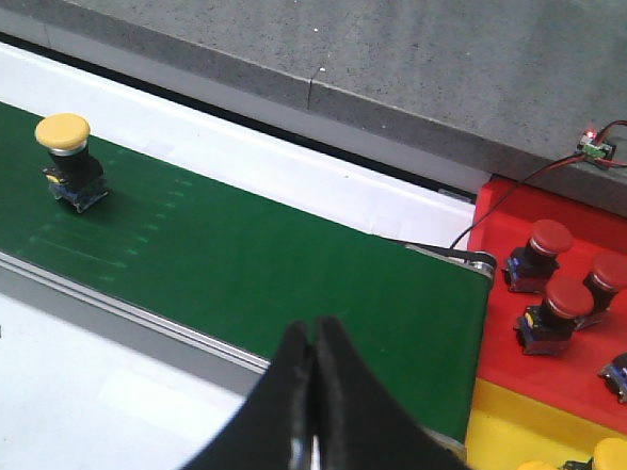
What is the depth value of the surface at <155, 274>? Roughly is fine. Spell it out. forty-one centimetres
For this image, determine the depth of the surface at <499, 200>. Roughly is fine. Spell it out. fifty-eight centimetres
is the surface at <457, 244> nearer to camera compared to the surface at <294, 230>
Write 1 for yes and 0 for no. 0
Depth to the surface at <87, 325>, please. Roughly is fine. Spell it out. forty-five centimetres
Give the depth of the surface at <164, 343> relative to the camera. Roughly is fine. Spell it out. forty-five centimetres
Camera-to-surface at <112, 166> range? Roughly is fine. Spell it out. forty-eight centimetres
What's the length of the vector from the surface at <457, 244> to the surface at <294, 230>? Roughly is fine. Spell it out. twenty centimetres
